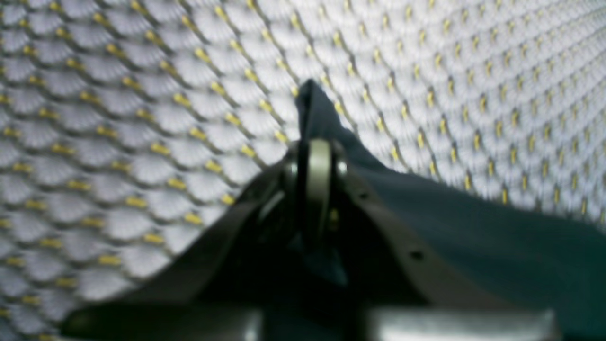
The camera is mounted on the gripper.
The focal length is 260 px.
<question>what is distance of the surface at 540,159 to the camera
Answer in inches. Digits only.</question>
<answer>10.1</answer>
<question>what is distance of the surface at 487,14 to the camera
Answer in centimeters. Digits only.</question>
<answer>28.2</answer>
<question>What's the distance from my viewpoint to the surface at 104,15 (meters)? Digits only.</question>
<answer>0.201</answer>
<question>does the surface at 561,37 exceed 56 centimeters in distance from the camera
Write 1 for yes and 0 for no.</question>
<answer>0</answer>
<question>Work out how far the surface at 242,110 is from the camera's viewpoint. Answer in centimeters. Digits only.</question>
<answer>21.1</answer>
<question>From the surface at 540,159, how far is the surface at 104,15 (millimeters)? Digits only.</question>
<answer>416</answer>
